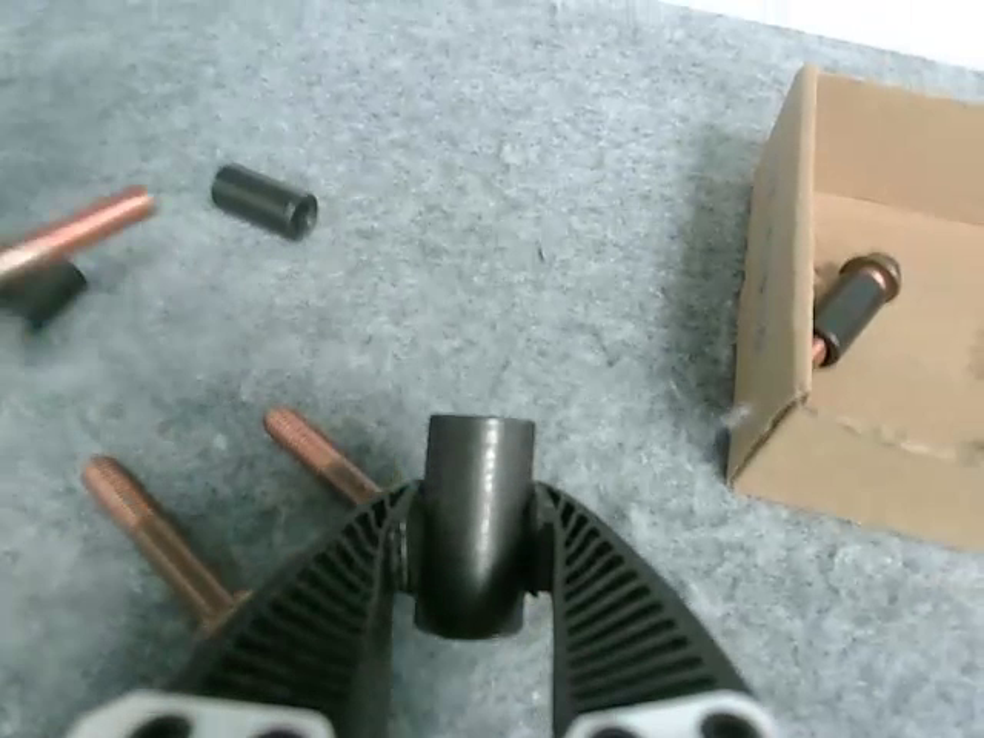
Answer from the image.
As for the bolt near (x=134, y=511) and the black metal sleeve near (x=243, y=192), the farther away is the black metal sleeve.
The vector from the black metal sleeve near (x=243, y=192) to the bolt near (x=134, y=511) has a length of 12 cm.
